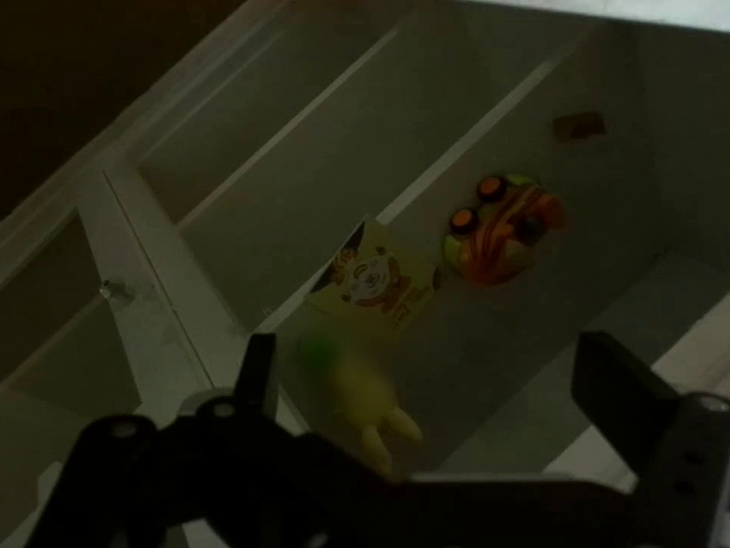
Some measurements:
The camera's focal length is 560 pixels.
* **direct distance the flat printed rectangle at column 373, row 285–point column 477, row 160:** 6.3 inches
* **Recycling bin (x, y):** Recycling bin not visible
